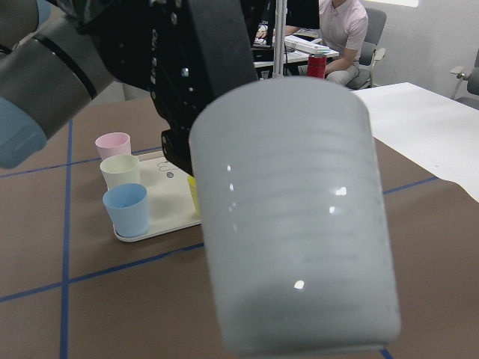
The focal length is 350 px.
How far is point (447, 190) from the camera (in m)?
0.76
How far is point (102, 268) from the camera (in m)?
0.59
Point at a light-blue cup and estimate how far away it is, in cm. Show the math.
Pixel: (125, 201)
Edge pixels: (123, 184), (127, 237)
Size in pixels = √((127 − 123)² + (237 − 184)²) = 53 px
Actual size ≈ 9.8 cm
Depth = focal length × actual size ÷ size in pixels = 350 × 9.8 ÷ 53 = 64.7 cm
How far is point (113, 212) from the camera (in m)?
0.61
